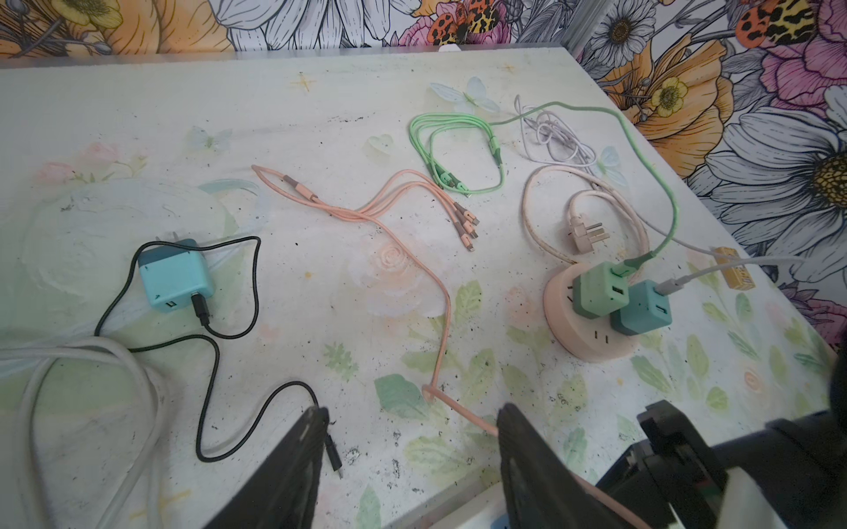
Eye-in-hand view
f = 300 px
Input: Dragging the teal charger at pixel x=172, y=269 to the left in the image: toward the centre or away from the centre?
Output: away from the centre
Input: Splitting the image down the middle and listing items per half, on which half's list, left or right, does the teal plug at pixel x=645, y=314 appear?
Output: right
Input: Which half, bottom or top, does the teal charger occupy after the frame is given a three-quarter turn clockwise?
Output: bottom
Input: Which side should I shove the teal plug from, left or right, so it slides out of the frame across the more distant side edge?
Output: right
